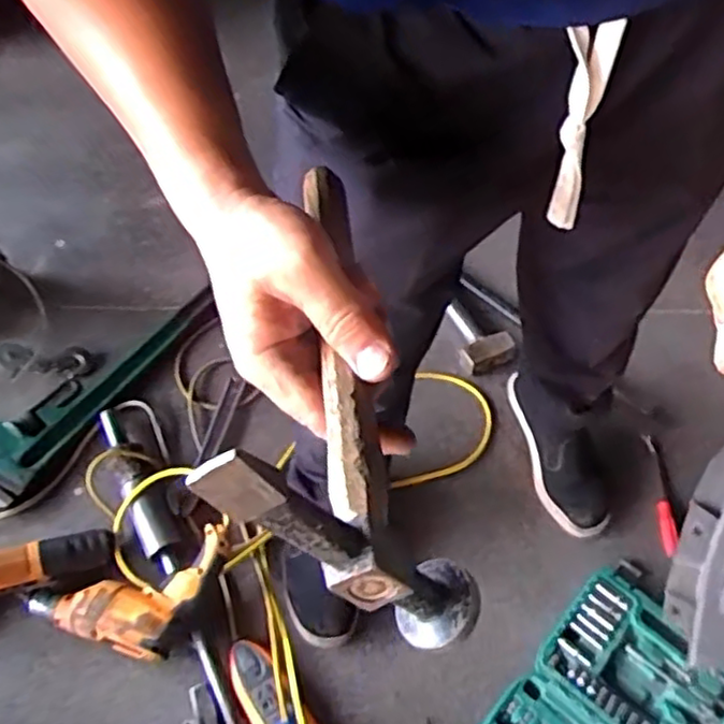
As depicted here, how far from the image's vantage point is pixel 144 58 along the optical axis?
0.377 meters

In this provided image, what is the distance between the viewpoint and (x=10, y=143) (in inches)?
64.65

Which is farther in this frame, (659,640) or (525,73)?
(659,640)

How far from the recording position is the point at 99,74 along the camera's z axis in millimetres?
407

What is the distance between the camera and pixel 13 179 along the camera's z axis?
1.553m

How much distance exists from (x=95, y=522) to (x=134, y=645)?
20.0 centimetres

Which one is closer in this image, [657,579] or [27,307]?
[657,579]

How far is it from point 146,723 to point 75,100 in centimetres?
149.3

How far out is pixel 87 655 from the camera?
1.034 meters

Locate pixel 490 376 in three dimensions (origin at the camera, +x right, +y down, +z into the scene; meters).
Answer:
(0.228, 0.026, 1.269)

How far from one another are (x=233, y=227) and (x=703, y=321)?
128.4 centimetres

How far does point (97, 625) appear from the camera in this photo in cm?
94.3

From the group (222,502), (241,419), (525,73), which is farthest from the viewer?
(241,419)

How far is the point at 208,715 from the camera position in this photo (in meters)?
0.938

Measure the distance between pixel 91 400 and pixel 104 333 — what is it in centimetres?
15.0

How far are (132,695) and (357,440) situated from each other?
32.89 inches

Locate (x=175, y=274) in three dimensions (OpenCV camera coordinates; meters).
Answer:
(-0.373, -0.175, 1.430)

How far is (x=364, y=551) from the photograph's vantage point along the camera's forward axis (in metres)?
0.265

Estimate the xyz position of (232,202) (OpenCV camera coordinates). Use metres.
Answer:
(-0.065, -0.081, 0.361)

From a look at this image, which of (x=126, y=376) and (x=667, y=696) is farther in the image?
(x=126, y=376)

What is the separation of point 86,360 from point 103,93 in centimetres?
92.6

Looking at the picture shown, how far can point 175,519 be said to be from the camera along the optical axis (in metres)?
1.078

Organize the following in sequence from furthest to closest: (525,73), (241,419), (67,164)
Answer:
(67,164)
(241,419)
(525,73)
